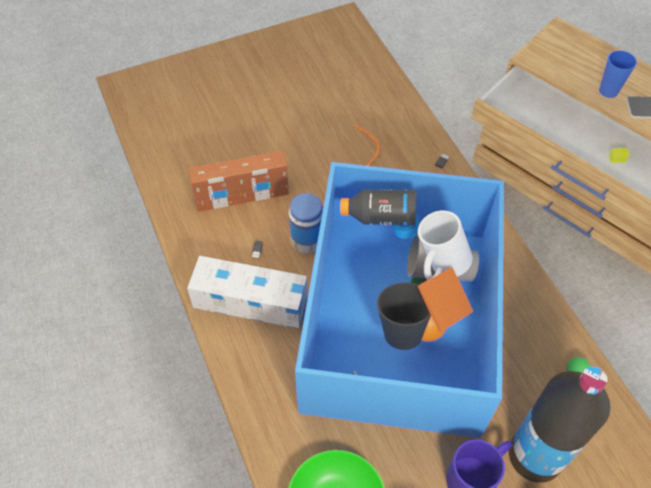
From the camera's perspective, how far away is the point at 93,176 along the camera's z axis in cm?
234.6

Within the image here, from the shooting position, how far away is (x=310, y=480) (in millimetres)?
1161

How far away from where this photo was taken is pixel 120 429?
1897 mm

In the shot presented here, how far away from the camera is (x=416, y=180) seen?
131.0cm

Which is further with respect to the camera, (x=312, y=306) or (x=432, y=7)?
(x=432, y=7)

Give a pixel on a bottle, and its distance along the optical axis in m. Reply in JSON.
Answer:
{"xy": [382, 206], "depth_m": 1.261}

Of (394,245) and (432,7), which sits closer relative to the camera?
(394,245)

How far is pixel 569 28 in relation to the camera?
6.880ft

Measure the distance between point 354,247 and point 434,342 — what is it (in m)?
0.240

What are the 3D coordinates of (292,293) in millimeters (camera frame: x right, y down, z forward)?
(-56, 84, 1279)

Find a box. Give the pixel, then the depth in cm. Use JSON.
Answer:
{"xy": [248, 292], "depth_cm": 127.9}

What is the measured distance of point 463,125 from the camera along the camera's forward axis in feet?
8.091

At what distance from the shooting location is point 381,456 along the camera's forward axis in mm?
1196

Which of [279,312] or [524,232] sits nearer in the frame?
[279,312]

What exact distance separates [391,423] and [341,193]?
42.3 cm

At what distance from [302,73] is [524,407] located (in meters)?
0.870

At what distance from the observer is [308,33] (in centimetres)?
174.3

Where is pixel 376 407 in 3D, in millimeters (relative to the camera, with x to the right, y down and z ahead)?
(79, 256, 1166)

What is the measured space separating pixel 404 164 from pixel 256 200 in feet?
1.019
